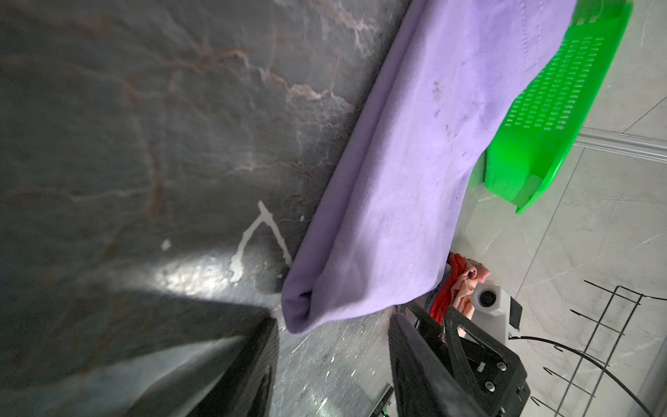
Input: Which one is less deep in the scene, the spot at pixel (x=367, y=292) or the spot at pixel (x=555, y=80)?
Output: spot at pixel (x=367, y=292)
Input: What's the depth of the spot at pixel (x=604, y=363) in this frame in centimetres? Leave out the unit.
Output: 53.8
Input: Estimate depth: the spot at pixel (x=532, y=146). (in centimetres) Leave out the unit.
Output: 34.9
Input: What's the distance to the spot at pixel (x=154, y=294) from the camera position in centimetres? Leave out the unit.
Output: 5.7
